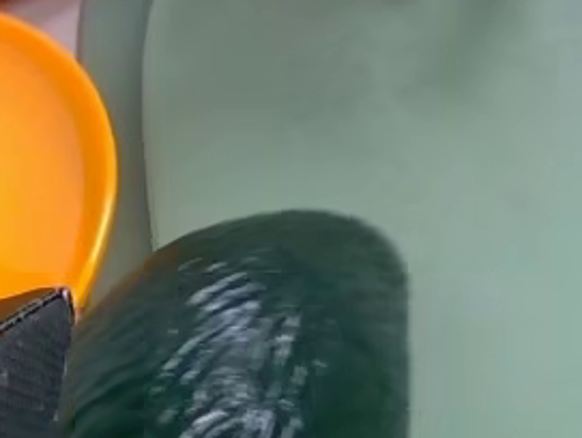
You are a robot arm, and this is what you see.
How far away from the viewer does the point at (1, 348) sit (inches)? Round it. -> 3 in
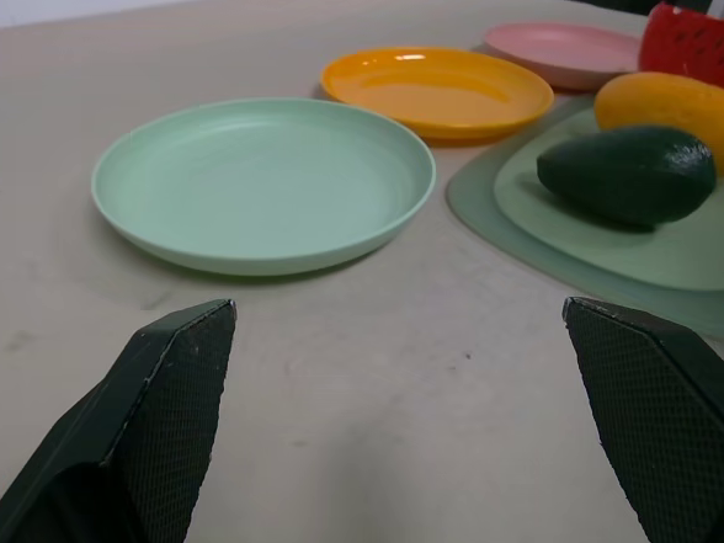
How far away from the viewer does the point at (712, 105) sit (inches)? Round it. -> 12 in
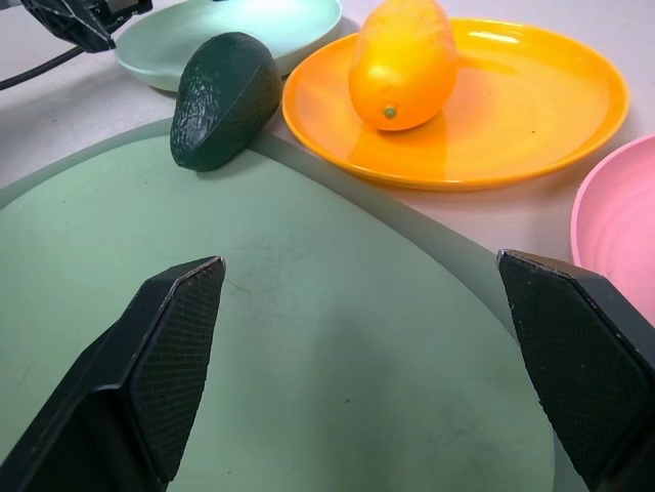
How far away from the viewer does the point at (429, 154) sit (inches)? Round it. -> 9 in
